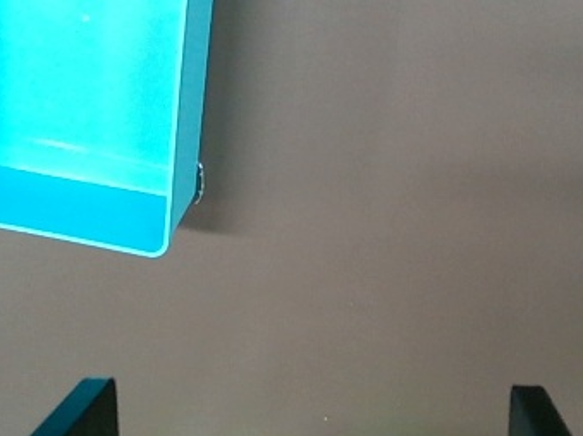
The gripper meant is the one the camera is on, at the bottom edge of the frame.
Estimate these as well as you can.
Quick one: fingertip distance to the teal bin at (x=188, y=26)?
=> 39.5 centimeters
